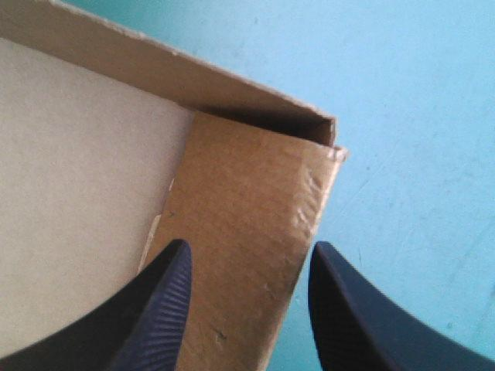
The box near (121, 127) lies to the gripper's left.
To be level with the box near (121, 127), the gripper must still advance 0.11 meters.
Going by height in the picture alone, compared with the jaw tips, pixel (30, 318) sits lower.
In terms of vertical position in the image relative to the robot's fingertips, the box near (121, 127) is further up.
